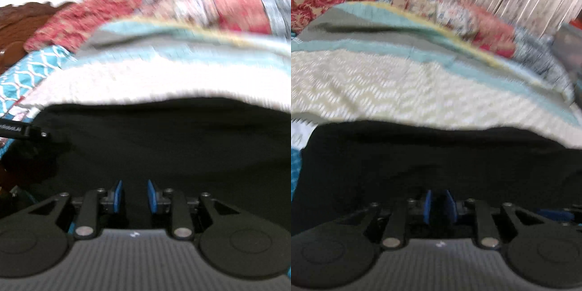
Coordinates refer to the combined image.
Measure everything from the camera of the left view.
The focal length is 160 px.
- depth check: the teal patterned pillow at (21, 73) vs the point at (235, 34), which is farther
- the teal patterned pillow at (21, 73)
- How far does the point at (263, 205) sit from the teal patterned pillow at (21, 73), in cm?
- 90.6cm
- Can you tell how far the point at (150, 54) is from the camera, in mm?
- 422mm
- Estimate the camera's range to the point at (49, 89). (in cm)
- 46.0cm
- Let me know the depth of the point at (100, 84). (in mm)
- 355mm
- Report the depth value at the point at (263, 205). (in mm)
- 115mm
